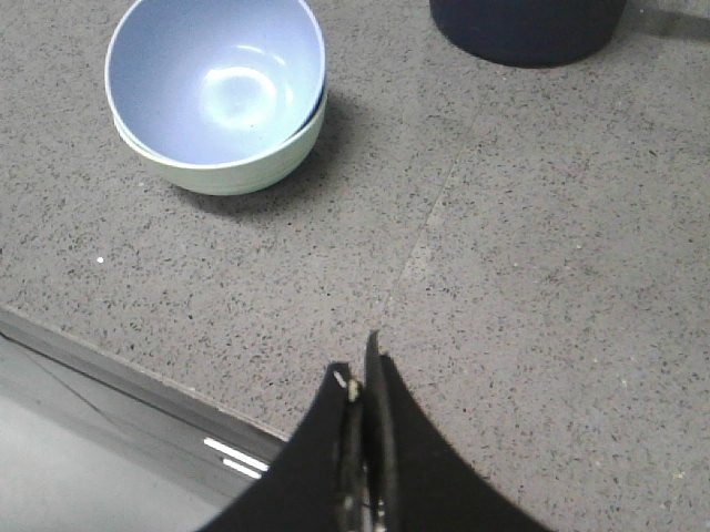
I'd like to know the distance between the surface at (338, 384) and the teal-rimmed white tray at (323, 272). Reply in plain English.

I can't find the teal-rimmed white tray in this picture.

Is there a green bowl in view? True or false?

True.

